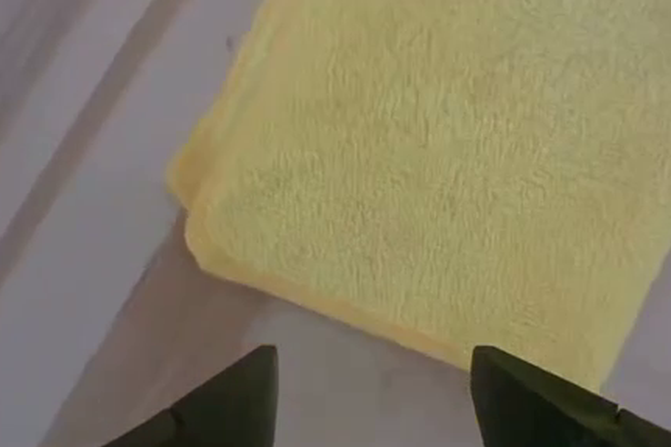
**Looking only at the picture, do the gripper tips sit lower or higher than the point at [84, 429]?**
The gripper tips are higher in the picture.

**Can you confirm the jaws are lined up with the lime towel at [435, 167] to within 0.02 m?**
no

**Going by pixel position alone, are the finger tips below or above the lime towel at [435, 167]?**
In the shot, the finger tips are below the lime towel at [435, 167].

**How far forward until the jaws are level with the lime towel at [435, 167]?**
Around 0.069 m to go.

